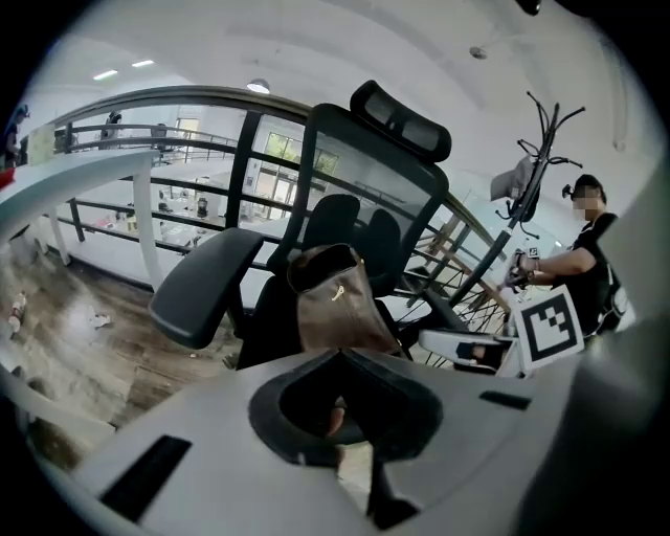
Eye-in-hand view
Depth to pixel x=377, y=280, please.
57.6 centimetres
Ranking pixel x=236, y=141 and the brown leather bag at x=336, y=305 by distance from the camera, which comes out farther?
pixel x=236, y=141
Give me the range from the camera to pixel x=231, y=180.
52.2 centimetres
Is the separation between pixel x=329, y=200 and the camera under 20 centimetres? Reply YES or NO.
NO
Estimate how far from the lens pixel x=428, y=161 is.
42.8 centimetres
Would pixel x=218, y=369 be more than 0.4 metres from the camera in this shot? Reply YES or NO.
YES
